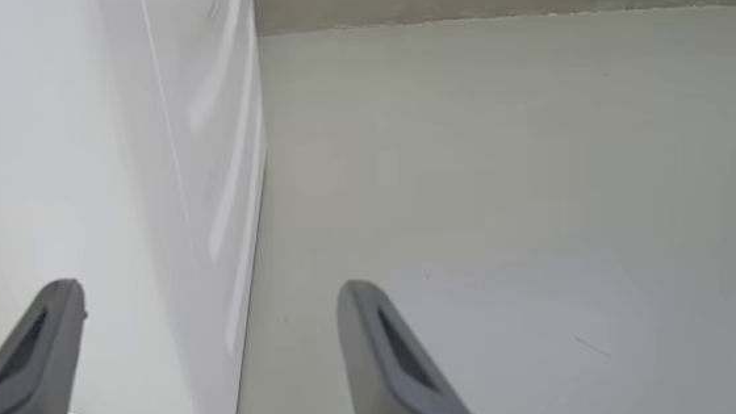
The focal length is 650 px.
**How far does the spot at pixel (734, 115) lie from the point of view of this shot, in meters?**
0.744 m

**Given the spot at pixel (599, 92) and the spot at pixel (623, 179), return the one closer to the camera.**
the spot at pixel (623, 179)

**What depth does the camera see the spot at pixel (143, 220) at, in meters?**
0.241 m

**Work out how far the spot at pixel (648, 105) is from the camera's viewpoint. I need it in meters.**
0.760 m

